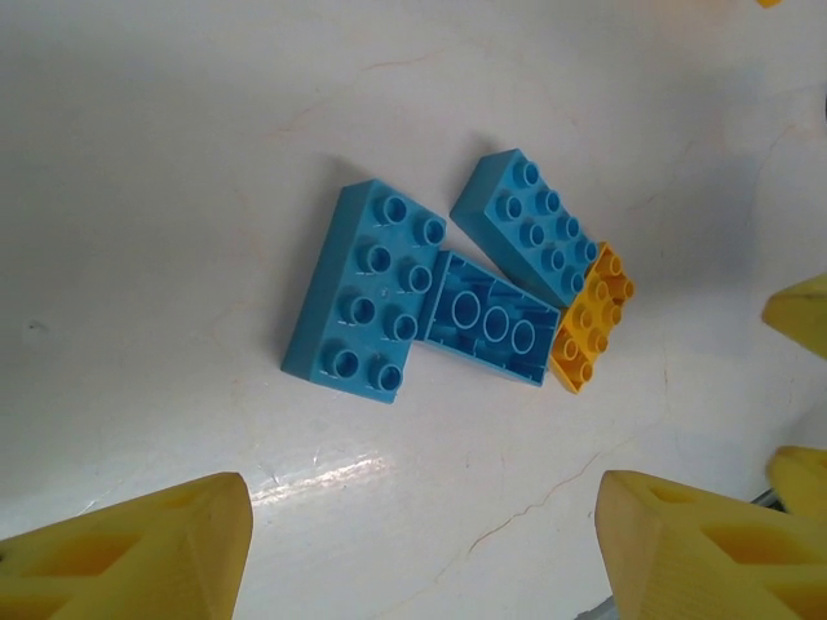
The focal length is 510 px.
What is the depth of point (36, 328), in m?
0.119
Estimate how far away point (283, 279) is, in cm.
15.6
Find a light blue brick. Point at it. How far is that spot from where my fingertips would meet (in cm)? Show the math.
Where the fingertips would meet: at (422, 498), depth ≈ 9.4 cm
Light blue brick: at (357, 326), depth ≈ 15.2 cm
Forward = object depth − fingertip depth = 15.2 − 9.4 = 5.8 cm
Right of the fingertips ≈ -1.9 cm
Down from the fingertips ≈ -3.0 cm
Distance = √(forward² + right² + down²) = √(5.8² + (-1.9)² + (-3.0)²) = 6.8 cm
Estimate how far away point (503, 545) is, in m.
0.225
